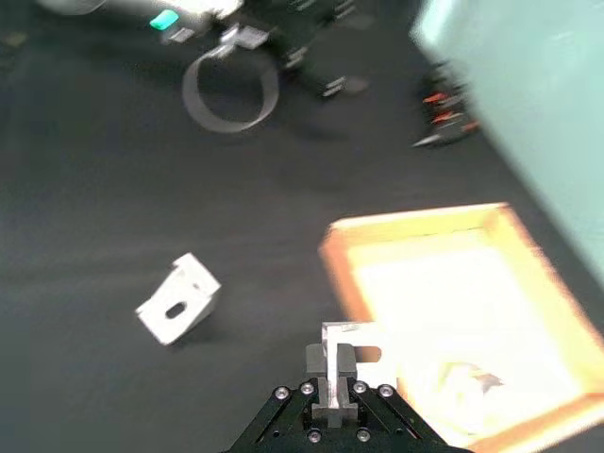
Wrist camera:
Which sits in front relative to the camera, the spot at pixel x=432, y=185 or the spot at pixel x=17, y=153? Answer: the spot at pixel x=17, y=153
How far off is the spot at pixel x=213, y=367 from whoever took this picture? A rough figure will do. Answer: 10 inches
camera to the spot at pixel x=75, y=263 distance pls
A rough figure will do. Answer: 11 inches
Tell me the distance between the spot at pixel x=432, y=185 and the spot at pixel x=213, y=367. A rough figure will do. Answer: 13 inches
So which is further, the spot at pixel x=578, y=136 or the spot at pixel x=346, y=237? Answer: the spot at pixel x=578, y=136
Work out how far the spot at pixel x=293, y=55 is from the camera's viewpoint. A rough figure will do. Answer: 13 inches
